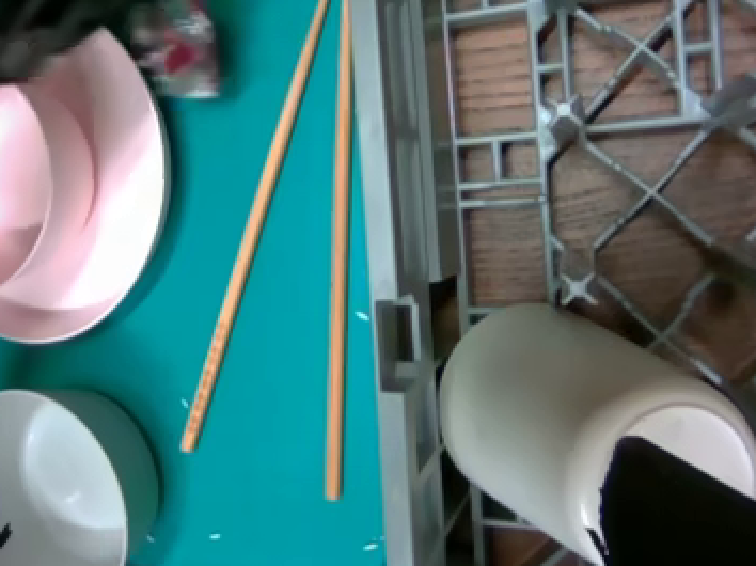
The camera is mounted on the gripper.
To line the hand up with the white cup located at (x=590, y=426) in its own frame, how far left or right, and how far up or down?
You'd move 78mm right and 54mm down.
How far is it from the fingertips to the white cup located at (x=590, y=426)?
Close to 119mm.
